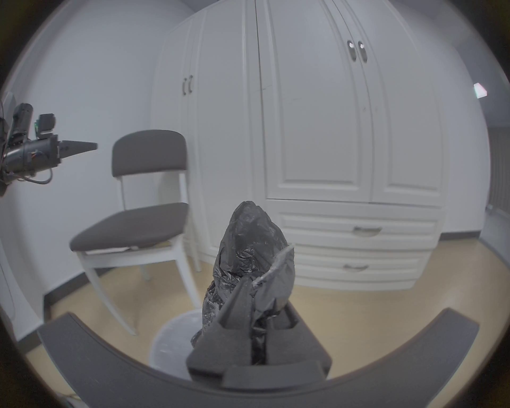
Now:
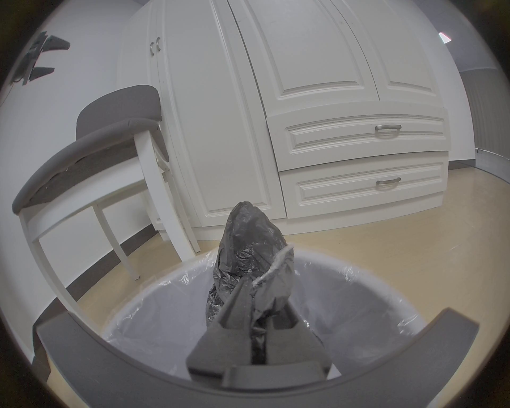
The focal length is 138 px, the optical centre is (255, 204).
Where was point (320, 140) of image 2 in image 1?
[303, 227]
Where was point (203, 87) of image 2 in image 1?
[223, 152]
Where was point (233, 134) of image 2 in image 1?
[240, 201]
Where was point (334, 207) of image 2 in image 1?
[304, 273]
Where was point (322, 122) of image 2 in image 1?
[308, 214]
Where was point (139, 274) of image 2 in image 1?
[148, 276]
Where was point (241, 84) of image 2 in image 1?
[253, 162]
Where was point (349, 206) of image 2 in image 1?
[316, 275]
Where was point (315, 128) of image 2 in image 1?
[302, 218]
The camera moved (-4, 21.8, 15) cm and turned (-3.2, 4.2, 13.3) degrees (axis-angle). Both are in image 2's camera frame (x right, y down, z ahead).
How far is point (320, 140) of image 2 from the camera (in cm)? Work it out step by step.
Same point in image 1: (303, 227)
Lens distortion: too large to triangulate
Depth ~ 38.1 cm
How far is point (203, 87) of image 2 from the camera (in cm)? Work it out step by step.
Same point in image 1: (223, 152)
Lens distortion: too large to triangulate
Depth ~ 39.4 cm
